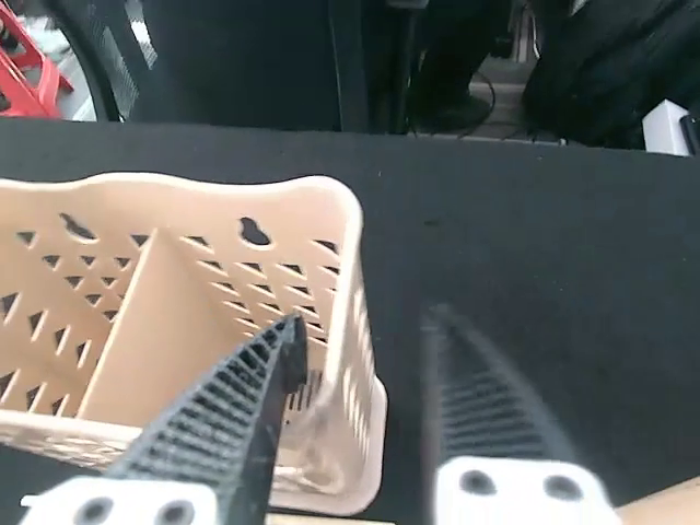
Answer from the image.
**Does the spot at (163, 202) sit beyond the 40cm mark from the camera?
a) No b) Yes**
a

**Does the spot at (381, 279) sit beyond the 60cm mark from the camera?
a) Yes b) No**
b

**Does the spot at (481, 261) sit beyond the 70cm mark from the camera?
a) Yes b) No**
b

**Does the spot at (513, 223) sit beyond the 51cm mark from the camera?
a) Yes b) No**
b

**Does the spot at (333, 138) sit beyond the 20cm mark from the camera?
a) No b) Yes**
b

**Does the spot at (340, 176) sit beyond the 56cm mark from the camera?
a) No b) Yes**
a

